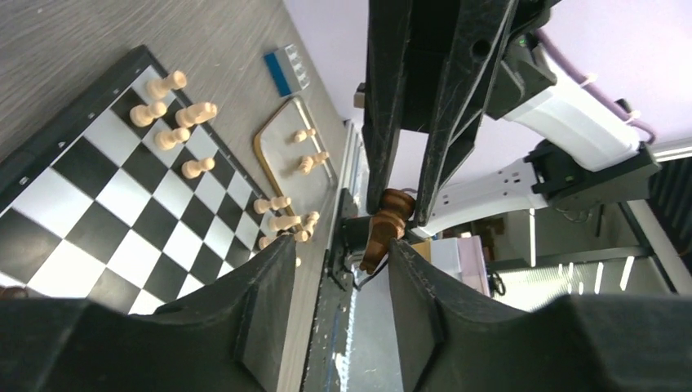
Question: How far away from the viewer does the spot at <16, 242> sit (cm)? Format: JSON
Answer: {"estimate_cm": 19.4}

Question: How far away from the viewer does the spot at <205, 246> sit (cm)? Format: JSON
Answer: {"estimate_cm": 32.2}

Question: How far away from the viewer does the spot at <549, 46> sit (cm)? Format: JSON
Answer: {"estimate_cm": 30.9}

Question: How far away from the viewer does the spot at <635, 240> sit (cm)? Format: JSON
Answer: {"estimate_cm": 367.1}

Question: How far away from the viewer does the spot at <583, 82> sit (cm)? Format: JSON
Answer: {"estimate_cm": 33.8}

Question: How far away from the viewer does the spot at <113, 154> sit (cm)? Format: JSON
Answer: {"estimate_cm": 25.5}

